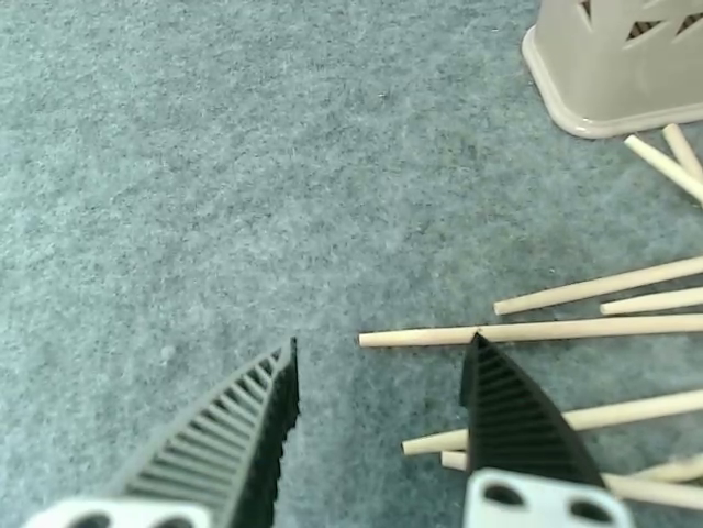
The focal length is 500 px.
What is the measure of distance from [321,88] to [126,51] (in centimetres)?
8.4

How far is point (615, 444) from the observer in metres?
0.142

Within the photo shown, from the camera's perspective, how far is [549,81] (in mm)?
183

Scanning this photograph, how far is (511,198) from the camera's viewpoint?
6.75 inches

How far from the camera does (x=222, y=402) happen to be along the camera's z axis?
0.102 m

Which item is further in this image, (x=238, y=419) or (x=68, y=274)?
(x=68, y=274)

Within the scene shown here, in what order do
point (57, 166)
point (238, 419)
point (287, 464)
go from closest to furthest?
point (238, 419), point (287, 464), point (57, 166)

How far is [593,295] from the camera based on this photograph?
15.4 cm

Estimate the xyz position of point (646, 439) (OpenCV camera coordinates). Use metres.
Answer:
(0.088, 0.052, 0.142)

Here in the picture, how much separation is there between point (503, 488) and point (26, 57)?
23.6 centimetres

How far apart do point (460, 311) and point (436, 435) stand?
1.51 inches

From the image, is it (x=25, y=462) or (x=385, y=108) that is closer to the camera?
(x=25, y=462)

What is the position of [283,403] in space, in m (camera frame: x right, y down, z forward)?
(-0.012, 0.032, 0.110)

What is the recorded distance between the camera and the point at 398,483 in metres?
0.143

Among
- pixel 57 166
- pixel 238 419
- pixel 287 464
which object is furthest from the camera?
pixel 57 166

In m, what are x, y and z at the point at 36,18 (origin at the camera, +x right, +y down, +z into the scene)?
(-0.132, -0.104, 0.218)

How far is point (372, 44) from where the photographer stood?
7.92 inches

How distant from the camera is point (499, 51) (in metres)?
0.195

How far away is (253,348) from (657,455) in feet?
0.398

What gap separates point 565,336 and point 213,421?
10.7 cm

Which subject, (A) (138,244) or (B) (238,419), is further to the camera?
(A) (138,244)

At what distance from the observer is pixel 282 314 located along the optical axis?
161 millimetres

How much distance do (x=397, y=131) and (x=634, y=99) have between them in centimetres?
8.0
